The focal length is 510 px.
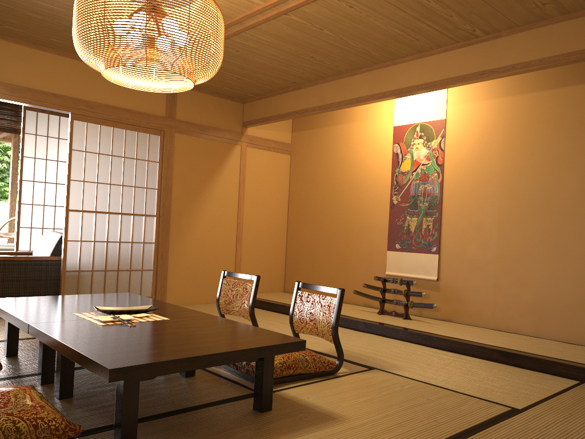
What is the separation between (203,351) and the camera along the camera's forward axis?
217cm

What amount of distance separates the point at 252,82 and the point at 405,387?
371cm

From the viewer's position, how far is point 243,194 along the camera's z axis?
248 inches

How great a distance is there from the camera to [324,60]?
4.70m

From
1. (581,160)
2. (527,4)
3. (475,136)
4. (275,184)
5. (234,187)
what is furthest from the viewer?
(275,184)

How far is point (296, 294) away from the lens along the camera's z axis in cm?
358

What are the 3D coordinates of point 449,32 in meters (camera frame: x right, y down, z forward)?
(1.22, -1.53, 3.93)

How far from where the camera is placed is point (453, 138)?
5056 mm

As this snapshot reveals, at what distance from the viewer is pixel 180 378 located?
2960mm

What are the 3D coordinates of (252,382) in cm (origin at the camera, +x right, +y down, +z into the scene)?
(-24, 89, 296)

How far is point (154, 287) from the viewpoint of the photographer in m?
5.54

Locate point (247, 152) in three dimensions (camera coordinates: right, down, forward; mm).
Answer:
(-568, -966, 6332)

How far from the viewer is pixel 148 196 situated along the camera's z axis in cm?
905

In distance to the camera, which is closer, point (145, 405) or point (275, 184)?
point (145, 405)

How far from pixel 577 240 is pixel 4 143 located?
1880 centimetres

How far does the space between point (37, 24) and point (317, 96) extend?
265cm

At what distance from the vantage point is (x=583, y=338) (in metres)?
4.12

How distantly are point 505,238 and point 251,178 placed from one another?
123 inches

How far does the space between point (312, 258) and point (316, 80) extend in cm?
222

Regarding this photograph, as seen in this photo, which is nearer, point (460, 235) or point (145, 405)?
point (145, 405)

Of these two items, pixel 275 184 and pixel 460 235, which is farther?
pixel 275 184

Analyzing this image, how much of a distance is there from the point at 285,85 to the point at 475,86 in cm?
197

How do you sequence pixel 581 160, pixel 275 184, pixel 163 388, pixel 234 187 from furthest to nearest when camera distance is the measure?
pixel 275 184 → pixel 234 187 → pixel 581 160 → pixel 163 388
